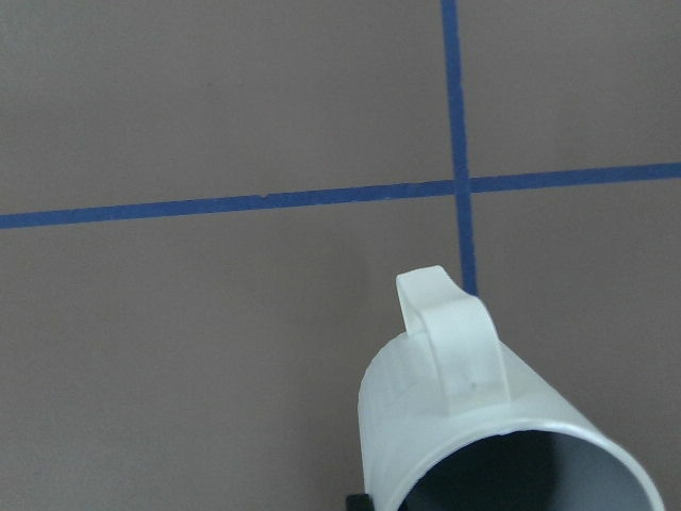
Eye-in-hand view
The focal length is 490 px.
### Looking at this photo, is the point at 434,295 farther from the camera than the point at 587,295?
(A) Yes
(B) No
B

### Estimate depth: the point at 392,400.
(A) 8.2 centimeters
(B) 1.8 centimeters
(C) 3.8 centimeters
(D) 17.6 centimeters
D

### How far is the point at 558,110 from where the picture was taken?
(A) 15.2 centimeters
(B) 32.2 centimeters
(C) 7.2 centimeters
B

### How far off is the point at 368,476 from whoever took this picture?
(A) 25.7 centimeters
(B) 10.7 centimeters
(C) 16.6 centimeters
C

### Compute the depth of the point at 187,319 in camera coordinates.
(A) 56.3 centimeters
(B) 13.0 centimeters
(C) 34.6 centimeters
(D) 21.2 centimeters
C

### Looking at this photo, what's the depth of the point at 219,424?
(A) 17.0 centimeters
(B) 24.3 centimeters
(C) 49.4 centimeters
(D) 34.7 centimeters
D

